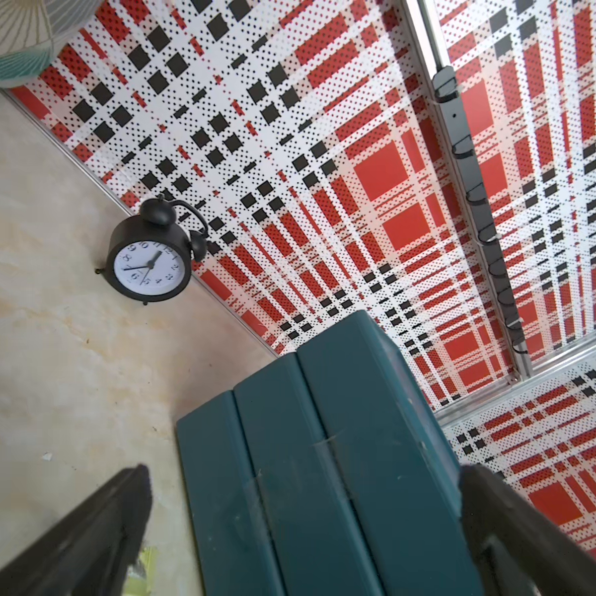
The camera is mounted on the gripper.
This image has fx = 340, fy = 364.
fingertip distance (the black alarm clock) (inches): 13
